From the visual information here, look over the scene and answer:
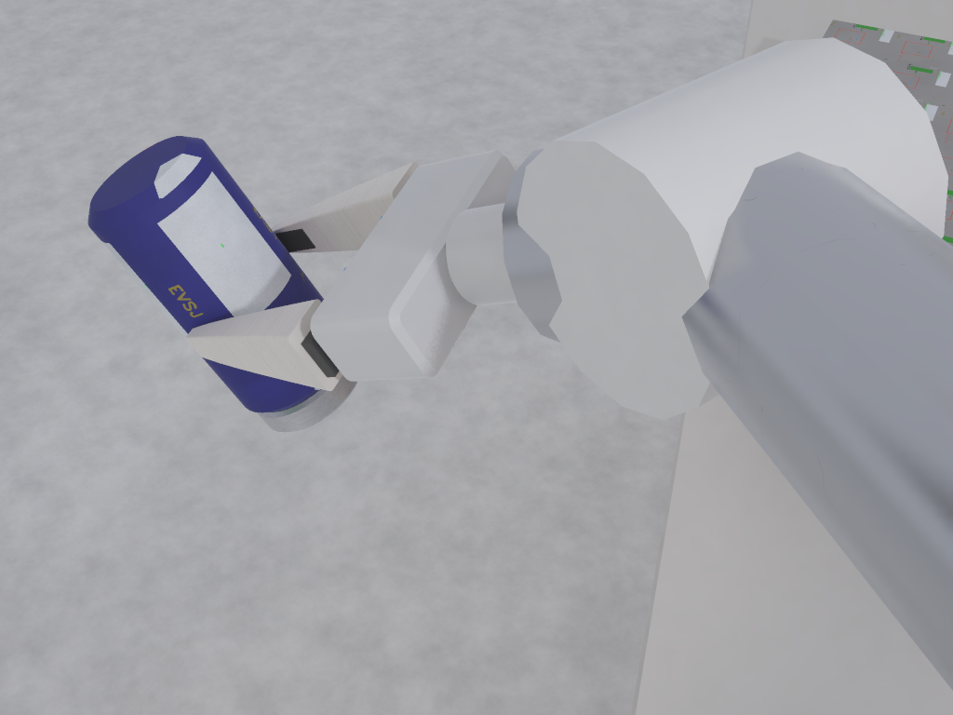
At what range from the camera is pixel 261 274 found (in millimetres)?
540

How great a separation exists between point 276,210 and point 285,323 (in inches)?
77.26

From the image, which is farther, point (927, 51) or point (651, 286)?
point (927, 51)

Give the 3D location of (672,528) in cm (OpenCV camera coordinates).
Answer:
(10.4, 9.0, 60.4)

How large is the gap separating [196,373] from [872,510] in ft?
6.103

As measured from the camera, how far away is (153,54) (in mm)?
2908

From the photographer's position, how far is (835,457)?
0.276m

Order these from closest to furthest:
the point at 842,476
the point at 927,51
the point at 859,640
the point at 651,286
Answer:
1. the point at 842,476
2. the point at 651,286
3. the point at 859,640
4. the point at 927,51

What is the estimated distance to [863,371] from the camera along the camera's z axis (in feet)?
0.901

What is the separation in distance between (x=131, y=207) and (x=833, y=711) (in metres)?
0.391

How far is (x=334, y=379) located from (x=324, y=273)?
1.770 meters

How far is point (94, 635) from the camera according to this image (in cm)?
163.0

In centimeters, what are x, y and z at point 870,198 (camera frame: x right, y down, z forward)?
(11.5, -4.6, 33.2)

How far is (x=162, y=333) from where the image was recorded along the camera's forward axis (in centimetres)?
211.0

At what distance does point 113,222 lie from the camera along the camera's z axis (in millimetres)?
510

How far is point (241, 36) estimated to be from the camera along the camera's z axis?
296.8 centimetres

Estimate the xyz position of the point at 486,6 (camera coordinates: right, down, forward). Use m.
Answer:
(0.026, -0.942, 3.064)

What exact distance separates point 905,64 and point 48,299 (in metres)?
1.764

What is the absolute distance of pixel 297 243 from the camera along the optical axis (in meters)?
0.575

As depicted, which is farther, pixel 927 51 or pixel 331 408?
pixel 927 51

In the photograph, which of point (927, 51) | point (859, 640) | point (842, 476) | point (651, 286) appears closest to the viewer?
point (842, 476)

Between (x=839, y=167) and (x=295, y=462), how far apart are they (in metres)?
1.579
